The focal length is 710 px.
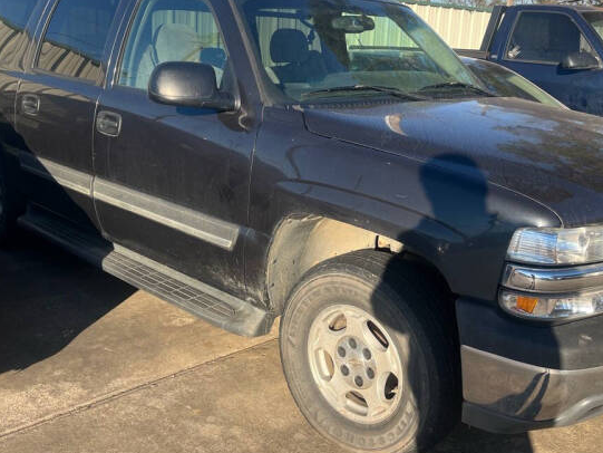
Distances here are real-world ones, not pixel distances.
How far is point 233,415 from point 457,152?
5.15ft

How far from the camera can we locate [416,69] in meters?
3.80

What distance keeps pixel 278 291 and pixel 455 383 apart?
38.2 inches

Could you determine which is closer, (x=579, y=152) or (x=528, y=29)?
(x=579, y=152)

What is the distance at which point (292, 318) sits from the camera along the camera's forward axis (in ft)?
9.91

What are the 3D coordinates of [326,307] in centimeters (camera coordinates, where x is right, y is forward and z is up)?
(10, 288, -33)

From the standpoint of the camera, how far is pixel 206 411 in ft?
10.8

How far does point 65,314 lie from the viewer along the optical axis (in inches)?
169

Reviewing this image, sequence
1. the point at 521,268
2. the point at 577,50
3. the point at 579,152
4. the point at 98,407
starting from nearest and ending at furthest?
the point at 521,268
the point at 579,152
the point at 98,407
the point at 577,50

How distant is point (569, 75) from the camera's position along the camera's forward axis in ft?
23.7

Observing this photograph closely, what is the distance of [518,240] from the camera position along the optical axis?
2.34 metres

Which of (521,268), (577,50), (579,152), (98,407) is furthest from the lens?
(577,50)

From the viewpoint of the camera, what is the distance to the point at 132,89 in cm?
375

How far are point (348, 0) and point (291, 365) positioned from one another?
2.08m

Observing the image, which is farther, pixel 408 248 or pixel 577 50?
pixel 577 50

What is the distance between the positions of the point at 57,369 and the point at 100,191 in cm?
97

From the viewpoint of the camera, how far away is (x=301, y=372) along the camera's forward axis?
9.99 feet

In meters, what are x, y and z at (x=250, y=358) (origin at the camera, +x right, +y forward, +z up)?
(-0.27, 3.83, -0.70)

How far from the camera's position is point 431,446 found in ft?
8.93

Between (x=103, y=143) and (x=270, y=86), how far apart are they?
1.14 m

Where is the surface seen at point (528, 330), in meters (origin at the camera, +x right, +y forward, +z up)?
(0.76, 2.36, -0.35)

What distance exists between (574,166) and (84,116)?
263 centimetres

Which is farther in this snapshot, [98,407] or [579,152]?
[98,407]
